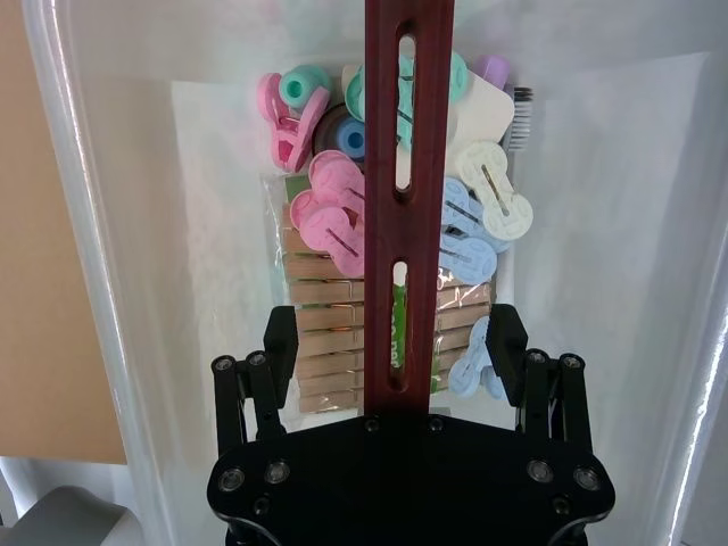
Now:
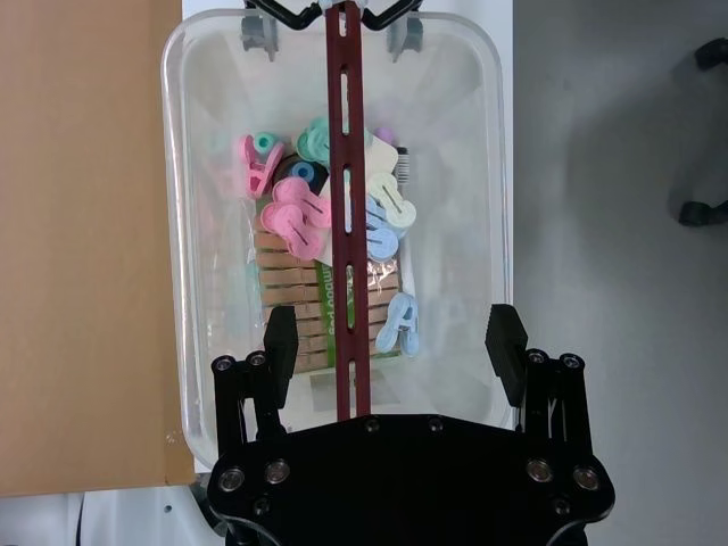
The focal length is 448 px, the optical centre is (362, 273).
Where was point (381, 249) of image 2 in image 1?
[469, 271]
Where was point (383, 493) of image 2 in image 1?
on the gripper
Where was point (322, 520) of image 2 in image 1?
on the gripper
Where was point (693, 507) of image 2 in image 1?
out of view
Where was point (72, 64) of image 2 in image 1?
out of view
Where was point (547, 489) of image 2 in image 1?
on the gripper
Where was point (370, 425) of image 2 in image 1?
on the gripper
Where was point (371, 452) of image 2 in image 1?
on the gripper
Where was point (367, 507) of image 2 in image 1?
on the gripper
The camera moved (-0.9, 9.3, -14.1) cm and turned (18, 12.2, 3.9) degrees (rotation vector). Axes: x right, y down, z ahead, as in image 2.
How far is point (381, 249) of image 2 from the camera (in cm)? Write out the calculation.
Match in image 1: (469, 271)
Lens distortion: small
Without the rotation = (469, 271) rotated by (-18, -12.2, -3.9) degrees = (378, 410)
Disparity in y = 410 - 249 = 161 px
Pixels from centre = 410 - 273 = 137 px
Depth = (focal length * move down - pixels from centre * move ahead) / disparity = (448 * 9.3 - 137 * (-14.1)) / 161 = (4166.4 - (-1931.7)) / 161 = 6098.1 / 161 = 37.9 cm
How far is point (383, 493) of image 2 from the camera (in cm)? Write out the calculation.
Match in image 1: it moves with the camera, so can't triangulate
Depth: about 10.5 cm
